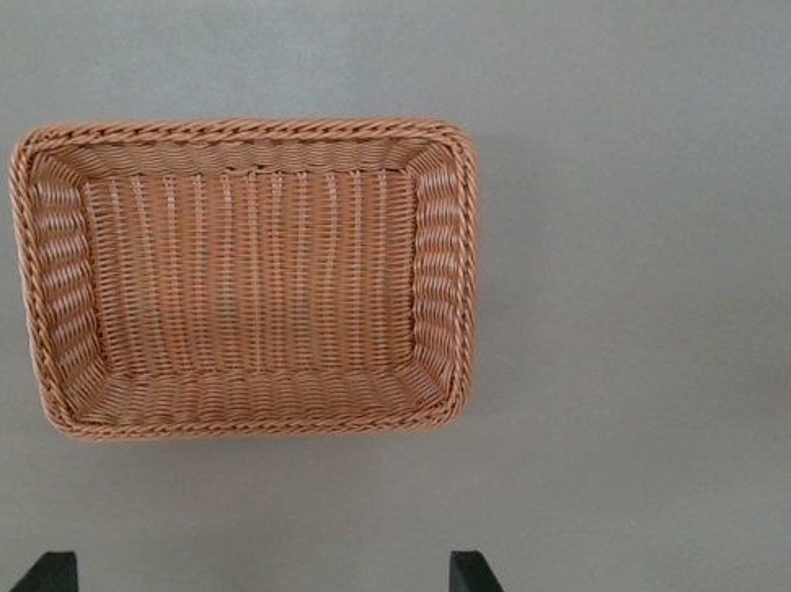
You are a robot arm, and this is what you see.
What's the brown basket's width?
I'd estimate 23.8 cm.
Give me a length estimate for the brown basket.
About 33.8 cm, I think.
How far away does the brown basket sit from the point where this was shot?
Approximately 53.4 cm.
